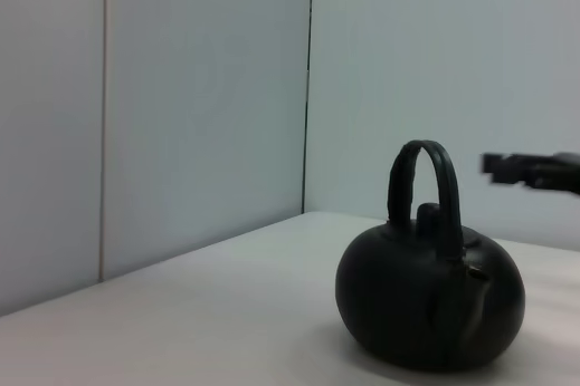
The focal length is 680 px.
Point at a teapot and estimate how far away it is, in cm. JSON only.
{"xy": [429, 302], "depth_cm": 44.5}
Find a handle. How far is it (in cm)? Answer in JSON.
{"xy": [449, 199], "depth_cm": 46.4}
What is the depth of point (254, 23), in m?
0.844
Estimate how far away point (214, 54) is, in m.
0.778
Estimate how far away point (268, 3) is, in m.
0.872
